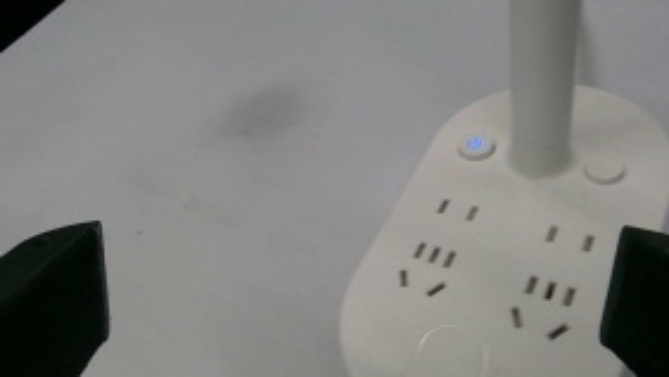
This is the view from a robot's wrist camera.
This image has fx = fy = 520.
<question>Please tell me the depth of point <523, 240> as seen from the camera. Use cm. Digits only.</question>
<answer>20.0</answer>
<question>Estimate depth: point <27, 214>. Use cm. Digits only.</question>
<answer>35.2</answer>
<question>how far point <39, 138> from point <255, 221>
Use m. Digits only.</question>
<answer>0.250</answer>
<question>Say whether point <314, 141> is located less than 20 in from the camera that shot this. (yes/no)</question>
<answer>Yes</answer>
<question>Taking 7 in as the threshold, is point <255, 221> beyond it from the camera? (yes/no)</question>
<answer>Yes</answer>
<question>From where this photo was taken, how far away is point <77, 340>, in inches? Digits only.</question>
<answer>3.1</answer>
